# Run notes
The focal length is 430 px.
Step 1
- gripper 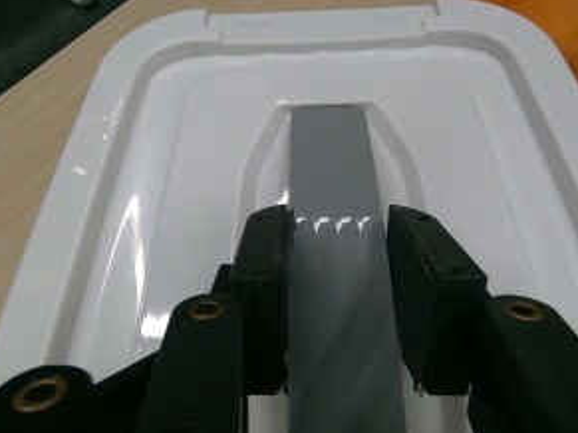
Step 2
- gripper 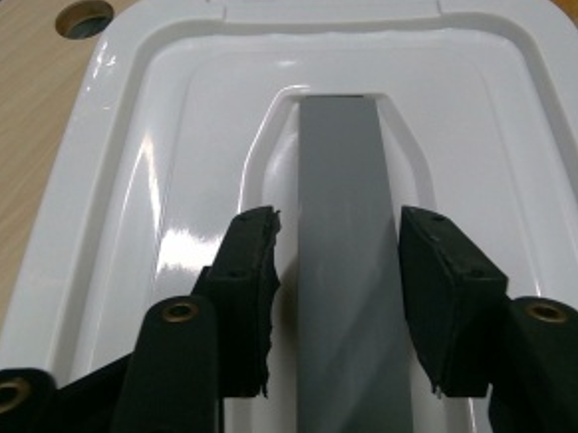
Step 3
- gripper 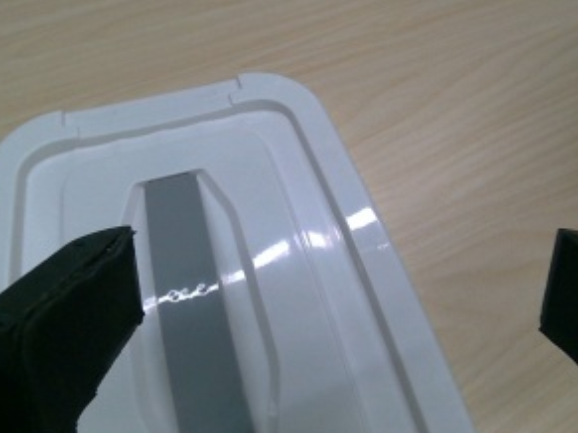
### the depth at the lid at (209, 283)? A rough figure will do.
19 cm

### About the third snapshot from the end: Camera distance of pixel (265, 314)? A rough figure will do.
7 cm

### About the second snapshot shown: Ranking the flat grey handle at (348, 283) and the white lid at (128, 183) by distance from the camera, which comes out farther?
The white lid

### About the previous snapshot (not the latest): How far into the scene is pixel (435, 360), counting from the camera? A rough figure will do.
8 cm

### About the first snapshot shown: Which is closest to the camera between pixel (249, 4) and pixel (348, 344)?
Pixel (348, 344)

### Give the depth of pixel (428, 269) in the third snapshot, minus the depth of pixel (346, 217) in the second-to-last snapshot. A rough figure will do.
7 cm

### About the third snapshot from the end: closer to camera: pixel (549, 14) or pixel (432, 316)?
Pixel (432, 316)

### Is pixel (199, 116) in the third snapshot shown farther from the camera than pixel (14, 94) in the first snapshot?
Nope

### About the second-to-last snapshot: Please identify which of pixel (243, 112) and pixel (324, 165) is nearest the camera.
Pixel (324, 165)

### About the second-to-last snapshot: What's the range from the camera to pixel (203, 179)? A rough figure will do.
17 cm

